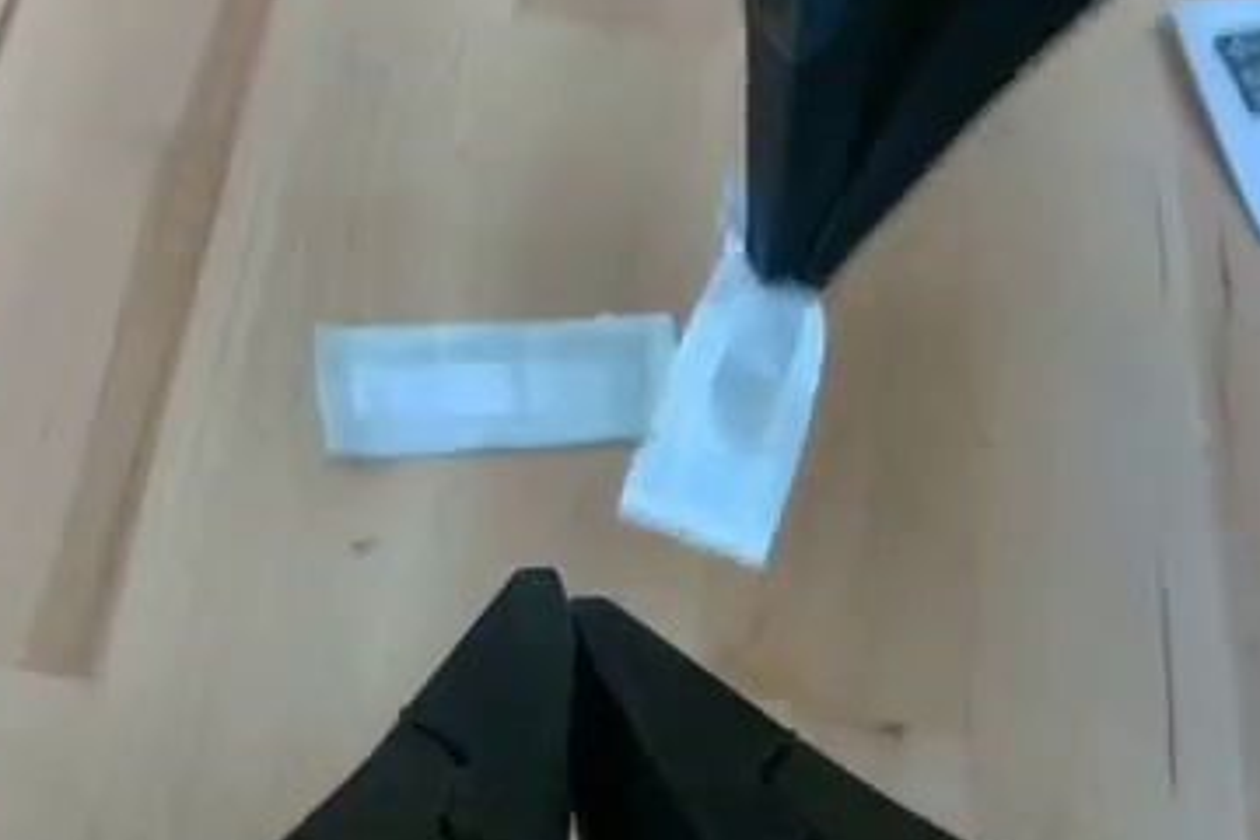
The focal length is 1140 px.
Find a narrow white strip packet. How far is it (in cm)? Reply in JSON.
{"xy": [505, 383], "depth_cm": 18.6}
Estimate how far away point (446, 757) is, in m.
0.072
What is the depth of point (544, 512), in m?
0.179
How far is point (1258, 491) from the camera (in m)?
0.196
